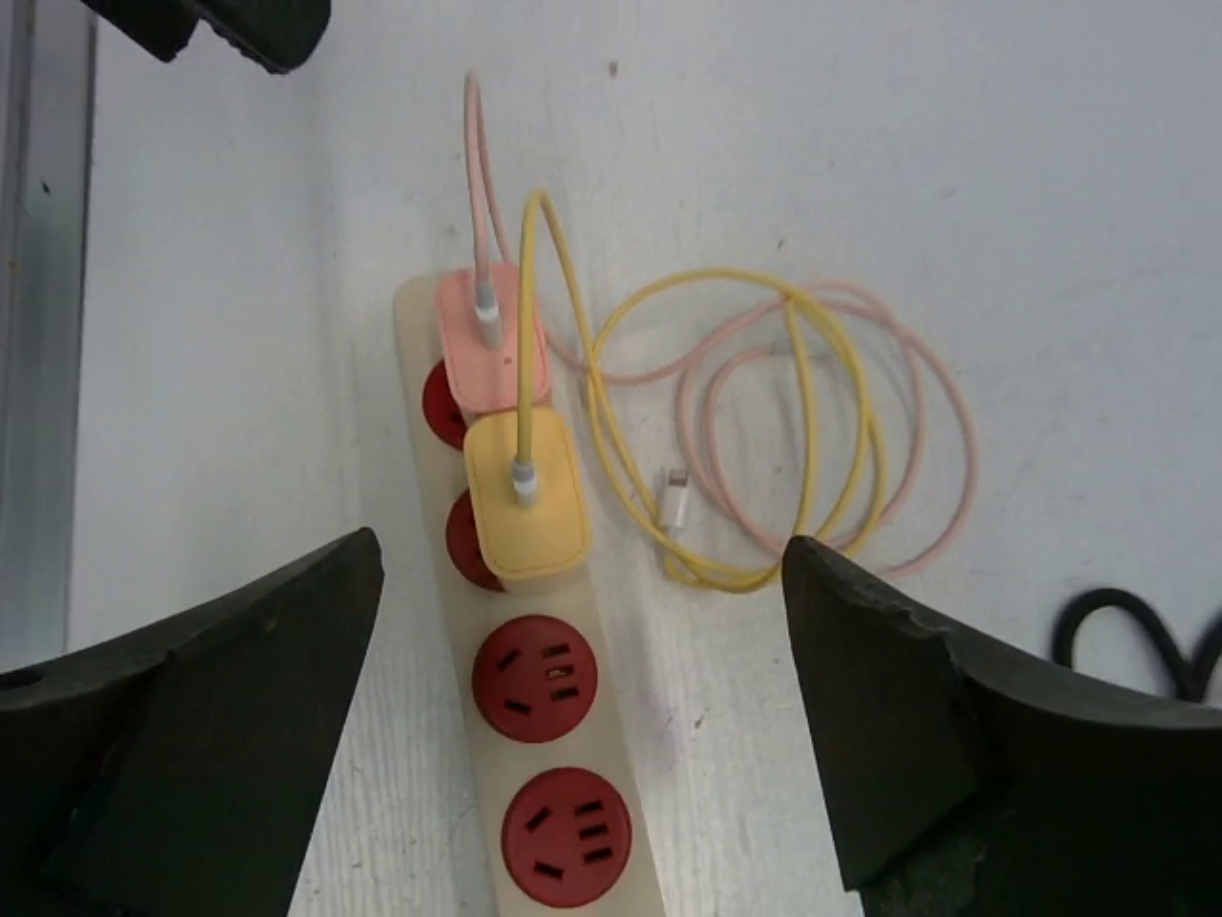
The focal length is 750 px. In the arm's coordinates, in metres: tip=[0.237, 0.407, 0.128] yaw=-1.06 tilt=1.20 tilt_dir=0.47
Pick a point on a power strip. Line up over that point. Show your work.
Power strip: pixel (562, 816)
Spot straight below the gripper: (560, 607)
Offset right in the image ~ 0.003 m
Offset up in the image ~ -0.059 m
Image right, in the arm's axes = (cos(yaw), sin(yaw)) = (cos(-1.06), sin(-1.06)) = (0.489, -0.872)
Image up, in the arm's axes = (-sin(yaw), cos(yaw)) = (0.872, 0.489)
Move = offset right * image right + offset up * image up = 0.003 * (0.489, -0.872) + (-0.059) * (0.872, 0.489) = (-0.050, -0.031) m
Target = tip + move = (0.237, 0.407) + (-0.050, -0.031) = (0.187, 0.376) m
Length of the move = sqrt((-0.050)**2 + (-0.031)**2) = 0.059 m
Lined up before moving (within 0.02 m)? 0.059 >= 0.02, so no
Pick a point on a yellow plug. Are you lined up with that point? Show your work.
Yellow plug: pixel (537, 543)
Spot straight below the gripper: (560, 607)
Offset right in the image ~ -0.007 m
Offset up in the image ~ 0.010 m
Image right, in the arm's axes = (cos(yaw), sin(yaw)) = (cos(-1.06), sin(-1.06)) = (0.489, -0.872)
Image up, in the arm's axes = (-sin(yaw), cos(yaw)) = (0.872, 0.489)
Move = offset right * image right + offset up * image up = -0.007 * (0.489, -0.872) + 0.010 * (0.872, 0.489) = (0.005, 0.011) m
Target = tip + move = (0.237, 0.407) + (0.005, 0.011) = (0.242, 0.418) m
Length of the move = sqrt(0.005**2 + 0.011**2) = 0.012 m
Lined up (within 0.02 m)? 0.012 < 0.02, so yes
